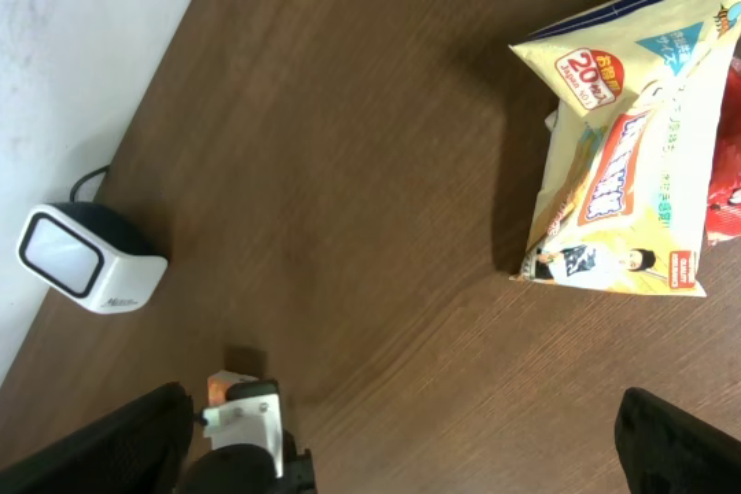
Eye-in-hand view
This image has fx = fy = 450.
Is the snack bag @ (x=630, y=61) positioned to the left or right of the gripper in this frame? Tell me briefly.
Answer: Right!
Tell me the distance from the viewpoint to the snack bag @ (x=630, y=61). Tell me briefly.
Answer: Close to 0.24 metres.
